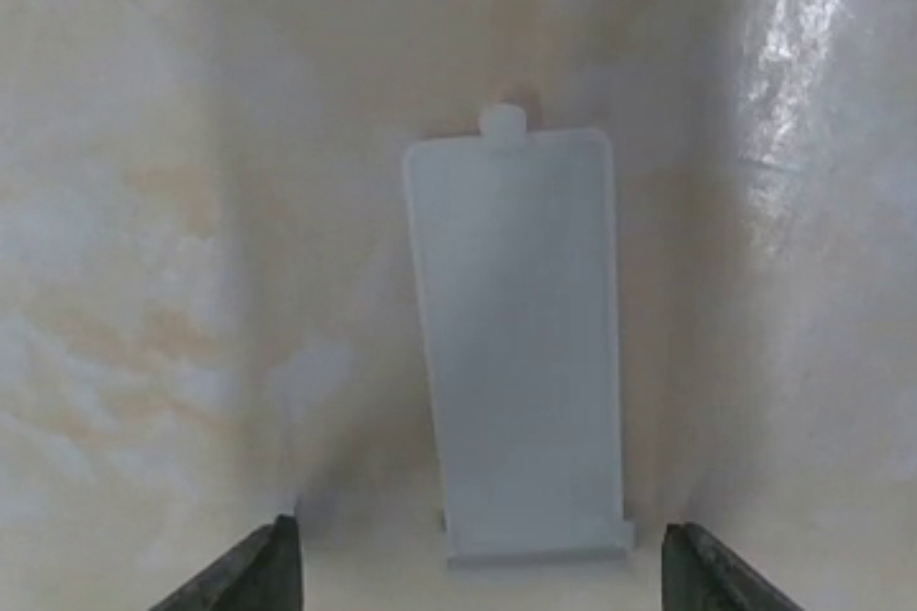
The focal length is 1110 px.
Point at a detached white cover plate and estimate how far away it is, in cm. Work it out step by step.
Location: (504, 190)
Opposite edges: (425, 336), (617, 326)
Apparent span = √((617 - 425)² + (336 - 326)²) = 192 px
Real span ≈ 2.4 cm
Distance from the camera = focal length · real span / apparent span = 1110 · 2.4 / 192 = 13.9 cm
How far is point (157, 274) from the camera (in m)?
0.13
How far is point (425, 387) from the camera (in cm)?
14.2
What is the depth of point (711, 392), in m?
0.14
